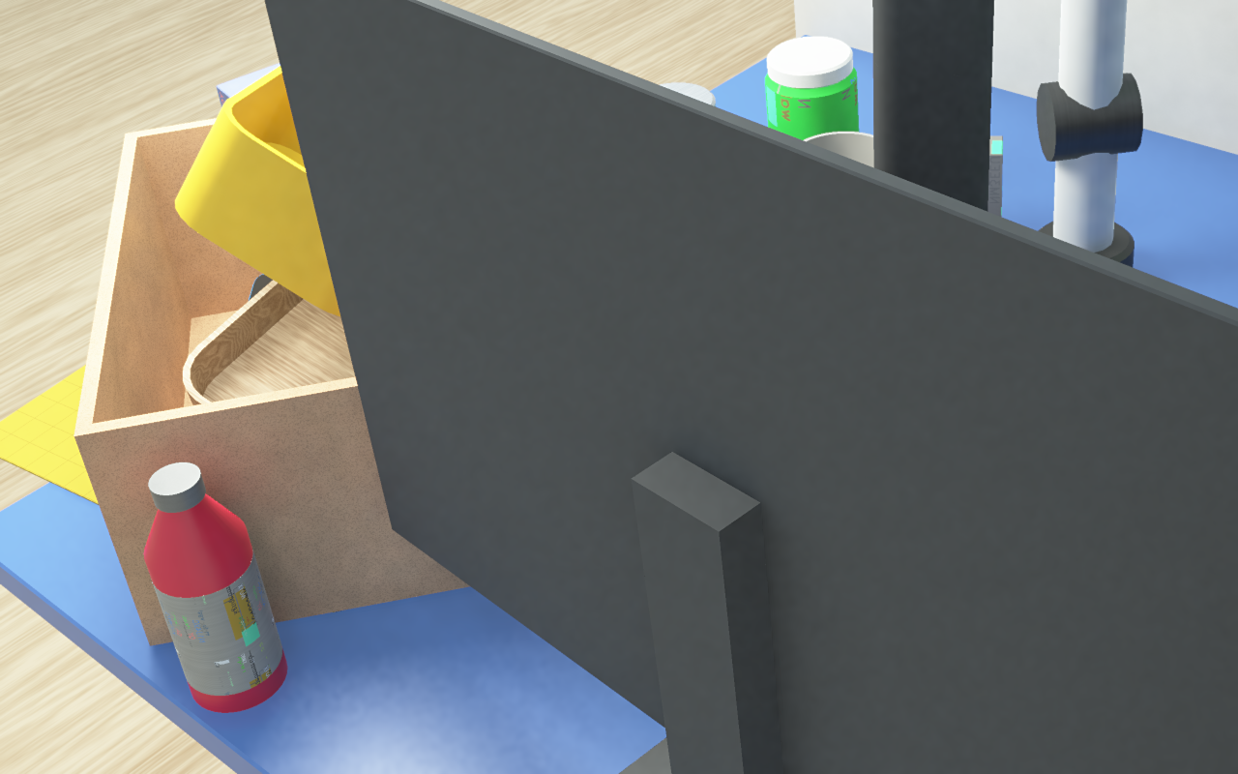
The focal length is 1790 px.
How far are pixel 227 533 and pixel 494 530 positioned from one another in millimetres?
170

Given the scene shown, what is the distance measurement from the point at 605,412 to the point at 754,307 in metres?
0.148

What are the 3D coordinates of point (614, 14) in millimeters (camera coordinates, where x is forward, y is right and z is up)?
(3697, -9, 770)

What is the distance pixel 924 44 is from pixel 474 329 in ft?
0.875

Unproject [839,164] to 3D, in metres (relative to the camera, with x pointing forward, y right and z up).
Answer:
(0.625, 0.077, 0.078)

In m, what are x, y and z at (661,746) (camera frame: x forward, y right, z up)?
(1.018, 0.024, -0.205)

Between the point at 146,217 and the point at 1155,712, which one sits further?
the point at 146,217

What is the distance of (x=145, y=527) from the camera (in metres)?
1.095

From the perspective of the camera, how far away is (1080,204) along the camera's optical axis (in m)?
1.316

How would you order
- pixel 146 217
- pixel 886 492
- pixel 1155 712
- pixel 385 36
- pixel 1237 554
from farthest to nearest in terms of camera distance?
pixel 146 217 → pixel 385 36 → pixel 886 492 → pixel 1155 712 → pixel 1237 554

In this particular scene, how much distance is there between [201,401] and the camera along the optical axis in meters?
1.179

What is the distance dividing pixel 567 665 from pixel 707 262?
0.447 meters

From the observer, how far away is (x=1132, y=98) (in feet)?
4.164

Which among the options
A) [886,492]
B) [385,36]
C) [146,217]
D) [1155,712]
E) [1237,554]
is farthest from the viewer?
[146,217]

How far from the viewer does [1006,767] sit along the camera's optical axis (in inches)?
28.23

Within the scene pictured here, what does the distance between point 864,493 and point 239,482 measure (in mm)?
504

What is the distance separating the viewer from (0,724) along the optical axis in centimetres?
218.3

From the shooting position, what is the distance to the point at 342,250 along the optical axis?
0.962 m

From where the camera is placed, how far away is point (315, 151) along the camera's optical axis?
93.1 centimetres

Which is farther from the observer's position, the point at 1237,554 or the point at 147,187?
the point at 147,187

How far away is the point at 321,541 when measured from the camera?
112.2cm

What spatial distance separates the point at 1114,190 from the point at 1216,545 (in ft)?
2.606

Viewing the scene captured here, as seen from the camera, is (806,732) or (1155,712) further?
(806,732)
